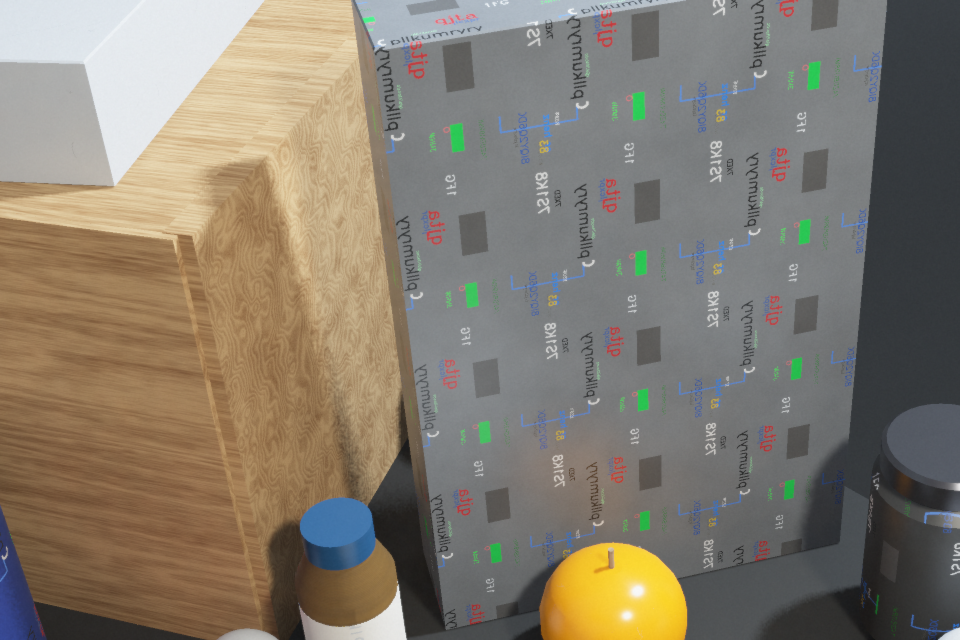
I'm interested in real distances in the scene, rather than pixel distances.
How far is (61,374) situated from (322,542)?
0.132 meters

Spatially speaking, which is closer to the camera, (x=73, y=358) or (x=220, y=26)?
(x=73, y=358)

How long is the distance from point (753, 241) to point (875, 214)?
73.14 inches

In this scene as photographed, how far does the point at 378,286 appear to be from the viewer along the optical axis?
73.7 cm

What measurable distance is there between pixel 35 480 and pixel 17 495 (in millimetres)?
18

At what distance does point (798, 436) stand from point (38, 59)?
1.191ft

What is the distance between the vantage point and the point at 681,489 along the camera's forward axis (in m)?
0.670

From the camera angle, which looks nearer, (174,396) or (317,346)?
(174,396)

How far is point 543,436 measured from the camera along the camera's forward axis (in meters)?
0.635

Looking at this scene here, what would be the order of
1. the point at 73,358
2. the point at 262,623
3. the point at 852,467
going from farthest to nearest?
the point at 852,467
the point at 262,623
the point at 73,358

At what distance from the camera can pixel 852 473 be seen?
1.877 metres

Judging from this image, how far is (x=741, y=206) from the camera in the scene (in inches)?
23.31

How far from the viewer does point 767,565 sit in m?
0.706

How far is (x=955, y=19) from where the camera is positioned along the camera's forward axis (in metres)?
2.960

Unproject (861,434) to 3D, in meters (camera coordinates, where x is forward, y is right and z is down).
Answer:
(1.938, 0.500, 0.150)

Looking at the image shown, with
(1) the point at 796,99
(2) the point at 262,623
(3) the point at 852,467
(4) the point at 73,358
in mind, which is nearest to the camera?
(1) the point at 796,99

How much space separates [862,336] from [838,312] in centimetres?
153.1

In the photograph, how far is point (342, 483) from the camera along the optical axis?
2.382 ft

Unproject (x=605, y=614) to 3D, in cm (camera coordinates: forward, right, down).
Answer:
(61.6, 5.2, 12.3)

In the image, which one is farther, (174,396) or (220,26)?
(220,26)

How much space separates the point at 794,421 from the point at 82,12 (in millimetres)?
353

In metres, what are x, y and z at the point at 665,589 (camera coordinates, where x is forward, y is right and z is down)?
(0.628, 0.079, 0.114)

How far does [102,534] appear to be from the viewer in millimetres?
674
